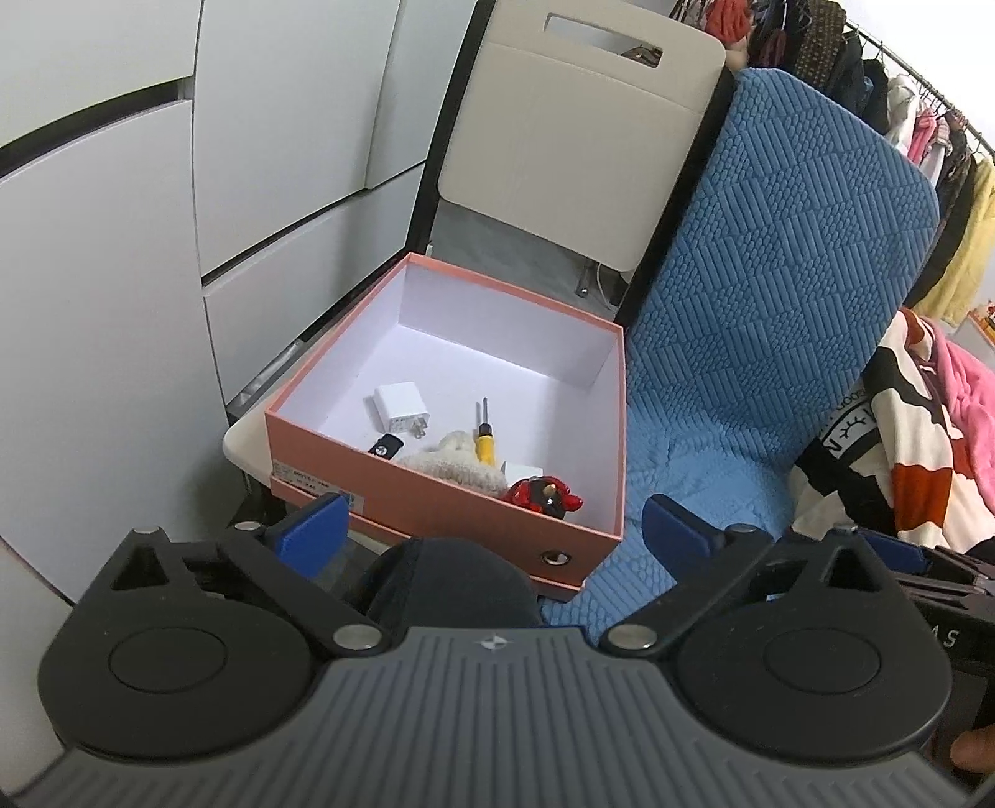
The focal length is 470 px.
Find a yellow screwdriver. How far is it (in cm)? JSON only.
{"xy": [484, 438], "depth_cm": 53.3}
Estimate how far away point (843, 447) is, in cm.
54.6
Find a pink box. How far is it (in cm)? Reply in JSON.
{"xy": [435, 490], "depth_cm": 35.5}
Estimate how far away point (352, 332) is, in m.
0.500
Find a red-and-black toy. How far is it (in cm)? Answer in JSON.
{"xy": [544, 493], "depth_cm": 41.4}
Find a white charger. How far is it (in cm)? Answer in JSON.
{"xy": [401, 408], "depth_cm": 52.5}
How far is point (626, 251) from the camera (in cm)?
56.2
